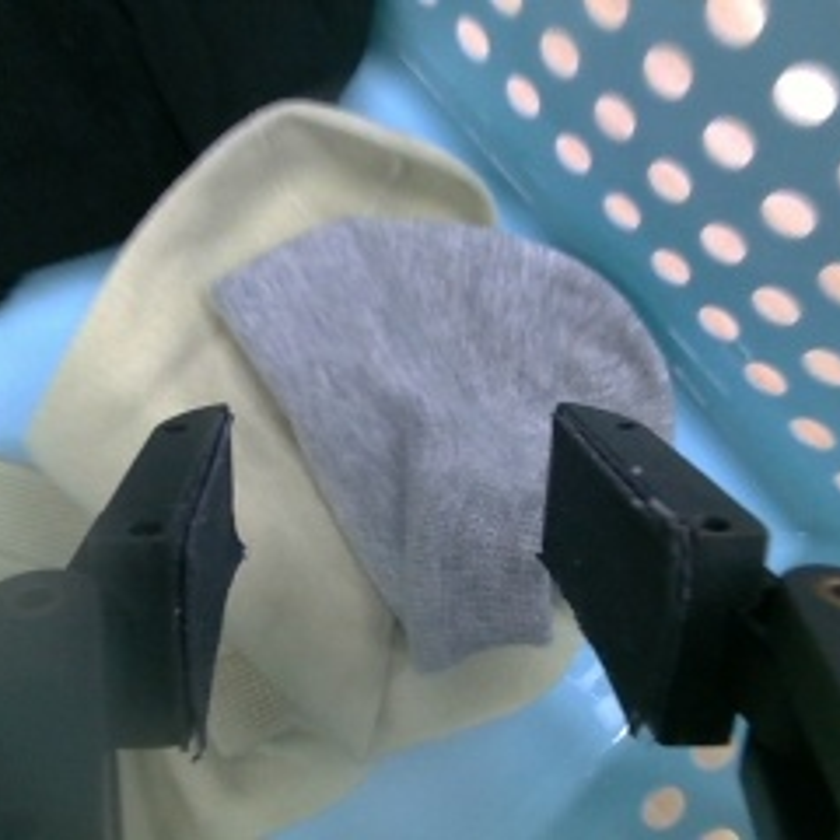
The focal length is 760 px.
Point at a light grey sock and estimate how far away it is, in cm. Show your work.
Position in the image: (421, 327)
Opposite edges: (324, 492), (636, 318)
Size in the image = √((636 − 324)² + (492 − 318)²) = 357 px
Actual size ≈ 7.2 cm
Distance from the camera = focal length × actual size ÷ size in the image = 760 × 7.2 ÷ 357 = 15.3 cm
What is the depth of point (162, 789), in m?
0.145
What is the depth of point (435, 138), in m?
0.165
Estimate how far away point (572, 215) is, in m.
0.160
